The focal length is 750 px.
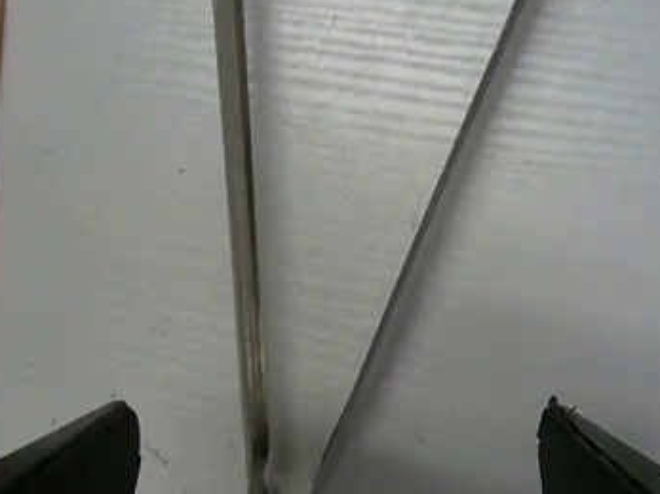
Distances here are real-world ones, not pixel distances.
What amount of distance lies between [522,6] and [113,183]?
133 millimetres

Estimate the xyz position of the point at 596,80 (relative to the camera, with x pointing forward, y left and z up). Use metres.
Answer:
(0.210, -0.074, 0.046)

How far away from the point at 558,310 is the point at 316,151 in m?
0.085

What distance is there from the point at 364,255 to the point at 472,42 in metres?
0.068

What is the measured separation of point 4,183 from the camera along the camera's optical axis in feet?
0.816

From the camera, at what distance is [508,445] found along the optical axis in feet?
0.718

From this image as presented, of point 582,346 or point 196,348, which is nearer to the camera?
point 582,346

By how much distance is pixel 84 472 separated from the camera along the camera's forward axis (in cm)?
12.0

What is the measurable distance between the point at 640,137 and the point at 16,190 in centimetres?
19.2

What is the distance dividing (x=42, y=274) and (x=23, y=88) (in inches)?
2.30

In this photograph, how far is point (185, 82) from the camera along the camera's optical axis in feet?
0.768

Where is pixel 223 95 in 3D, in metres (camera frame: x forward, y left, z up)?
(0.232, 0.032, 0.045)

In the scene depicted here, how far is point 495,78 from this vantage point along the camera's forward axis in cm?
21.5

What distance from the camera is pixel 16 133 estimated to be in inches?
9.71

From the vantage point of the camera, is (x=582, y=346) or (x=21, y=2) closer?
(x=582, y=346)

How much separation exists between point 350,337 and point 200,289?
0.050 meters

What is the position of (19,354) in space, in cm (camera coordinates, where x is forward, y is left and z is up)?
(25.0, 10.3, -3.6)

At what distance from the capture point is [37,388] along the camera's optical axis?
0.250m

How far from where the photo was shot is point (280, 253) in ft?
0.756

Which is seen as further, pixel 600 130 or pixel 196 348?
pixel 196 348

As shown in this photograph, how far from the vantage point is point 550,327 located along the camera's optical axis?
21.5 cm
